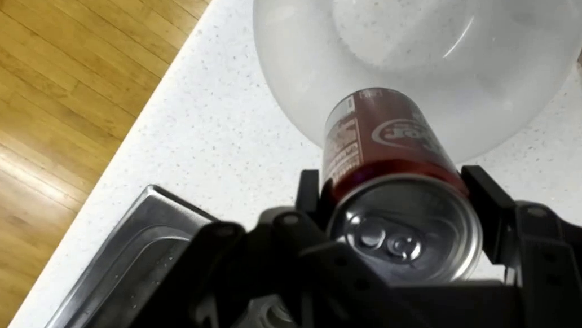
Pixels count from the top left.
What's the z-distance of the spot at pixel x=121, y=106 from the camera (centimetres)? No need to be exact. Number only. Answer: 136
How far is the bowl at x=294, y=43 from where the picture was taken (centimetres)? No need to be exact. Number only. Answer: 31
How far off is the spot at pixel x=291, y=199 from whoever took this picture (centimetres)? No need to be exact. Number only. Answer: 42
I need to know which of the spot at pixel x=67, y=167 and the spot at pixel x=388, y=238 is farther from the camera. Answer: spot at pixel x=67, y=167
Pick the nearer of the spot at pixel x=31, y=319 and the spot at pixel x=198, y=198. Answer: spot at pixel x=198, y=198
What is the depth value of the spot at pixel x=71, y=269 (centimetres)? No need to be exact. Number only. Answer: 51
